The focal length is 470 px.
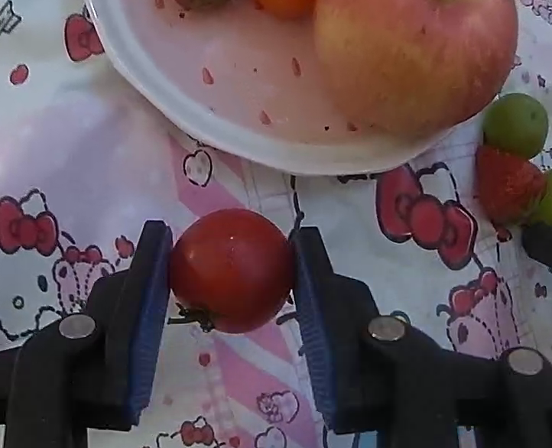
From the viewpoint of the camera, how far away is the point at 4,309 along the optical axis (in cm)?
14.2

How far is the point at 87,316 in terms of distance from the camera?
85 millimetres

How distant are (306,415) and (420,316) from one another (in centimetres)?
6.0

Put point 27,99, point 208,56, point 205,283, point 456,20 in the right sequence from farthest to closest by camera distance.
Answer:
point 208,56 → point 27,99 → point 456,20 → point 205,283

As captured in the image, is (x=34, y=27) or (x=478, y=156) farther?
(x=478, y=156)

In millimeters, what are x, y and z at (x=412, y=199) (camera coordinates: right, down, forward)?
(59, -9, 199)

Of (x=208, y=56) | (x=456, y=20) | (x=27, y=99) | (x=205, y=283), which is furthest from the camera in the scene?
(x=208, y=56)

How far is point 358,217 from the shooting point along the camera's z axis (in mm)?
193

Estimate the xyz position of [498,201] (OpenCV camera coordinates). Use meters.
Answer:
(0.098, -0.006, 0.192)

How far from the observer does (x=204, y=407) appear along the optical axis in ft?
0.525

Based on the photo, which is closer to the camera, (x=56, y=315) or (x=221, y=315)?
(x=221, y=315)

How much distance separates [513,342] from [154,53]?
20.2 centimetres

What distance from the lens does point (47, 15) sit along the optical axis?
16.2cm

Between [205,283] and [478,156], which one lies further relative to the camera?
[478,156]

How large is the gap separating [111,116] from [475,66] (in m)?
0.130

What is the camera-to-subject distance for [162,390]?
6.28 inches

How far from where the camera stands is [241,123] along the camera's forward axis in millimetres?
179

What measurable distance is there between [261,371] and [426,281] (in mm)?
77

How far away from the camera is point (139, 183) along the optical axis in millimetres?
168

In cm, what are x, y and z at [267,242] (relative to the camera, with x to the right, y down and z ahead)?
(-0.2, 0.5, 11.8)

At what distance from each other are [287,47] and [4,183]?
13.4 centimetres

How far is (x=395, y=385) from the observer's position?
73 mm
